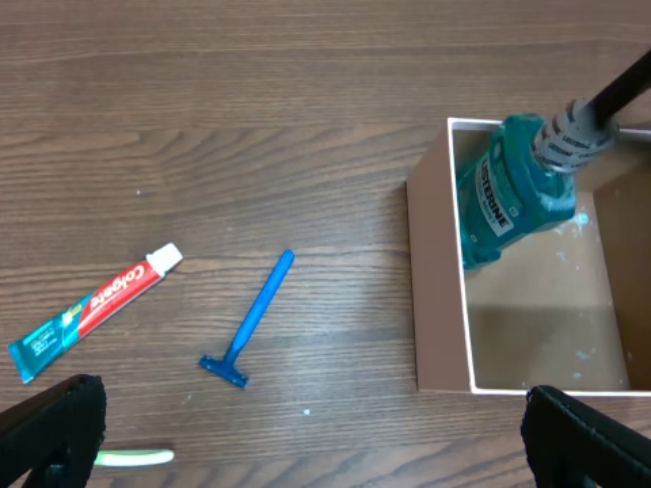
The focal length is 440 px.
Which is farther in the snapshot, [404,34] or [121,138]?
[404,34]

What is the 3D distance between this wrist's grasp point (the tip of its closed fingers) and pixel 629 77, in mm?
178

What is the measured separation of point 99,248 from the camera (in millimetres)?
361

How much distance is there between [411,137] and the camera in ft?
1.401

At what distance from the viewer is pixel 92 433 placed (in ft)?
0.295

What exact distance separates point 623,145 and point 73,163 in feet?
1.492

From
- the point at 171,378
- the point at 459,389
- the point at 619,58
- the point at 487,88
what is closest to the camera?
the point at 459,389

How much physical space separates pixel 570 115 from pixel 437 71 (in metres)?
0.243

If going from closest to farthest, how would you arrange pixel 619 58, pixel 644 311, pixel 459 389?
pixel 459 389 < pixel 644 311 < pixel 619 58

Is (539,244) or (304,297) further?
(539,244)

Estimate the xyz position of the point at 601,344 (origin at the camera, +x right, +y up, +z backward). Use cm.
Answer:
(23.8, -8.7, -38.5)

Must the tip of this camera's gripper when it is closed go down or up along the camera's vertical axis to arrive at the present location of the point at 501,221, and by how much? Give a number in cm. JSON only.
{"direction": "up", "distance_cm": 4.9}

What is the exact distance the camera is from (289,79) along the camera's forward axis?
43.2 centimetres

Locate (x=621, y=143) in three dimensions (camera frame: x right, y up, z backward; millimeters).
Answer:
(227, 77, -341)

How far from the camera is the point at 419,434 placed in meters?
0.345

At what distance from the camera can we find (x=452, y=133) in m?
0.319

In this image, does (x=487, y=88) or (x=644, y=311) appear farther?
(x=487, y=88)

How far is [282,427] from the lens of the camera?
335 millimetres

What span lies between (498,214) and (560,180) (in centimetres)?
4.5

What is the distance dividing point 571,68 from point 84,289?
0.524m

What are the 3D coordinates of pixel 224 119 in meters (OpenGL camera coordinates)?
(-0.095, 0.117, -0.411)

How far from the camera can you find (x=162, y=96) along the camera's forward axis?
0.411 meters

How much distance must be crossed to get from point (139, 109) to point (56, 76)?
87mm

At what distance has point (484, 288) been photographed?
388 mm

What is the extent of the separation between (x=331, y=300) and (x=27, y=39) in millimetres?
386

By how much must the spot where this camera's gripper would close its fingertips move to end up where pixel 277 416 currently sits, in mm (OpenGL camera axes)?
(-33, -99, -242)

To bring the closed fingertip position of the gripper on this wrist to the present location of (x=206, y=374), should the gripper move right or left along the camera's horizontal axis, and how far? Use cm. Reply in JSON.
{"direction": "left", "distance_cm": 8.9}
